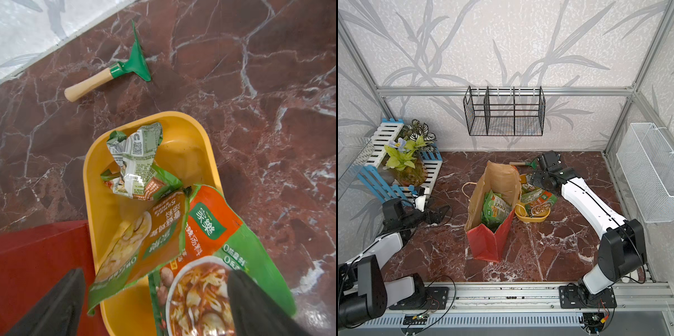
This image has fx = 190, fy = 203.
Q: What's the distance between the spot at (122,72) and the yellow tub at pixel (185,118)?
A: 16.2 cm.
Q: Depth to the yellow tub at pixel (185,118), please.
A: 21.6 cm.
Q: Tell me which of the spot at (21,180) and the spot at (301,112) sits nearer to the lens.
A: The spot at (301,112).
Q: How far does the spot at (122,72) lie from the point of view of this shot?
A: 30.8 cm.
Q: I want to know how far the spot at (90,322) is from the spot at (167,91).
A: 30.0 cm.
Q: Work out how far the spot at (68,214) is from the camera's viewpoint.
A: 31.6 cm.
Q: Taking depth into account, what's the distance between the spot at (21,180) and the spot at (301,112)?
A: 47.3 cm.
